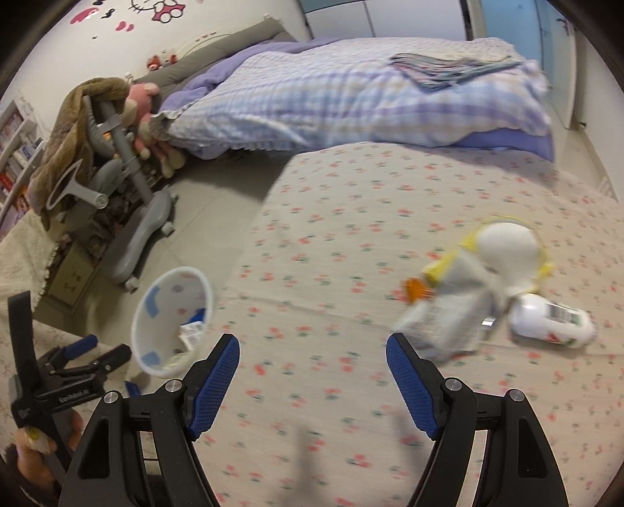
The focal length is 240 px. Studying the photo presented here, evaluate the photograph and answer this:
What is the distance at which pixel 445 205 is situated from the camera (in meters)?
0.261

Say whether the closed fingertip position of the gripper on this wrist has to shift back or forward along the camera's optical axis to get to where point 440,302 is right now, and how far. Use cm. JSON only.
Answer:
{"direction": "forward", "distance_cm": 3.7}

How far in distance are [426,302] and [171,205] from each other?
1415mm

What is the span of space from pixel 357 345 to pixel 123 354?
232 millimetres

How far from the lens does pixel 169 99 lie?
3.023ft

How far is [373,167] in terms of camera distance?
1.092ft

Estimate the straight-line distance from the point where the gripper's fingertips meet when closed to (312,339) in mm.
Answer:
100

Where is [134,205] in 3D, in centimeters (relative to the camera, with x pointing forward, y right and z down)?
(124.9, -121.6, -47.3)

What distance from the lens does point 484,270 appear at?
0.153 metres

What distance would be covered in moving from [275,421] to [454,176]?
375 mm

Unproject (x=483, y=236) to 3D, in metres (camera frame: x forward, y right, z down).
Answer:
(0.156, 0.135, -0.030)

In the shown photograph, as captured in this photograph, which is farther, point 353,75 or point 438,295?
point 353,75

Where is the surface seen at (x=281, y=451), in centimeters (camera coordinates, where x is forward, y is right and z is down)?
(17.5, -3.0, 16.0)

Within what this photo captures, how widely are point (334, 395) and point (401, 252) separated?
0.527 feet

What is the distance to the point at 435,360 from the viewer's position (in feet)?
0.594

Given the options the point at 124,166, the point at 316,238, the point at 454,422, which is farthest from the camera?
the point at 124,166

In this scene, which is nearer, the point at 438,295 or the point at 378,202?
the point at 438,295

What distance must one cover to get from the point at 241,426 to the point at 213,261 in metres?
0.709

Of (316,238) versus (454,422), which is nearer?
(454,422)

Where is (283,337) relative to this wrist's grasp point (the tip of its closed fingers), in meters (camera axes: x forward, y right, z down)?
(0.107, -0.032, 0.026)

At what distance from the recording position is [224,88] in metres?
0.787

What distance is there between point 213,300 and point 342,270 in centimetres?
18.4

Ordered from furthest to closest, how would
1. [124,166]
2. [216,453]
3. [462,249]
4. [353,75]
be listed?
[124,166], [353,75], [216,453], [462,249]

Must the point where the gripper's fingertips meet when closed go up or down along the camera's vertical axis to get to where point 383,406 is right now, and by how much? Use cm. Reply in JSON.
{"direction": "down", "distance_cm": 7.4}

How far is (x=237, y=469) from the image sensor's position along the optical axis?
0.558ft

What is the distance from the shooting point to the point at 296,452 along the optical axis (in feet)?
0.561

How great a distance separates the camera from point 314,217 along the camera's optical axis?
31.1 centimetres
